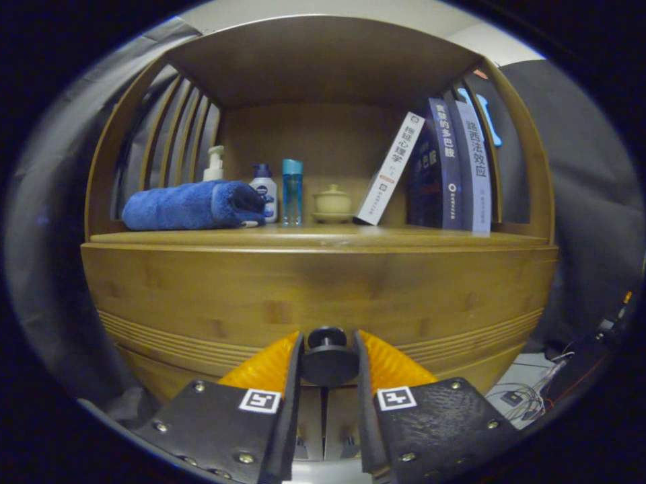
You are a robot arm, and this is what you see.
The depth of the surface at <386, 316> is 14.6 cm.
The estimated distance from the surface at <206, 158> to the surface at <484, 289> is 56.2 cm.
The camera is separated from the surface at <309, 208> by 49.1 cm.
